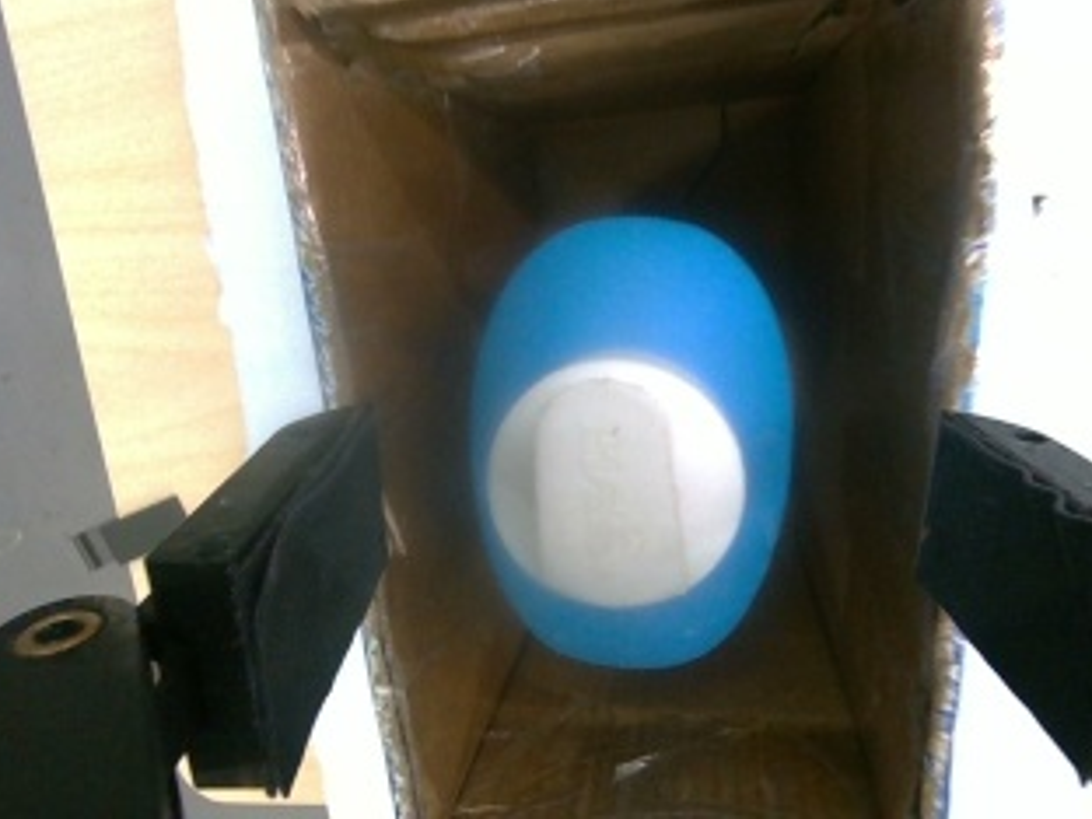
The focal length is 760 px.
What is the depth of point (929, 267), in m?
0.116
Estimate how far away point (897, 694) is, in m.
0.136
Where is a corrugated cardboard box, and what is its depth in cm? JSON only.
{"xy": [509, 71], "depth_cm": 17.3}
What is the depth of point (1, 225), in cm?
94.8
